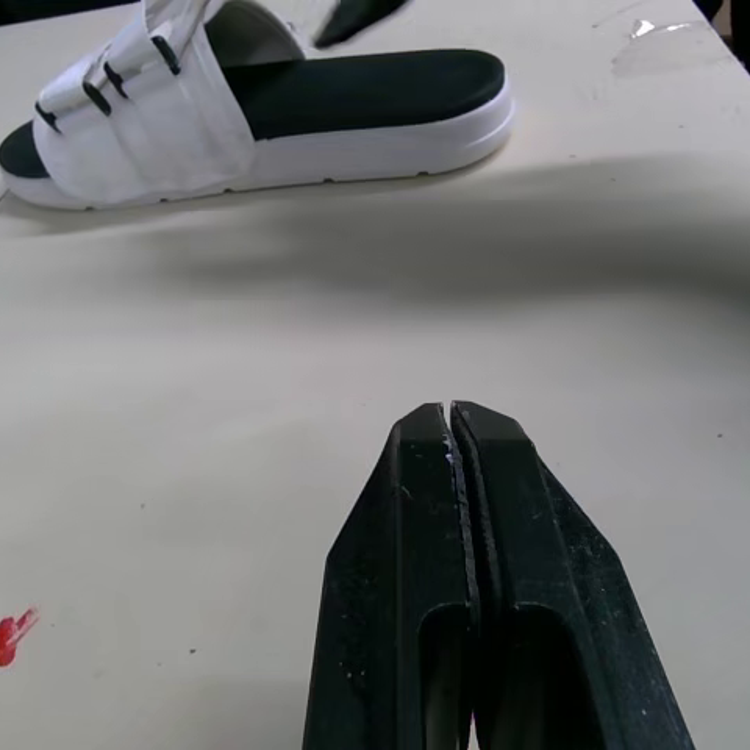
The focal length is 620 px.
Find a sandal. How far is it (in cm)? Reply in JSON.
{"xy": [200, 102], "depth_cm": 24.9}
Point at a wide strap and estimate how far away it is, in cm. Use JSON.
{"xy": [142, 121], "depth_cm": 25.8}
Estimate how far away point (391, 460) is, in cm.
7.7
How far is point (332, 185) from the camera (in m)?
0.263
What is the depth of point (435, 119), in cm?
25.6
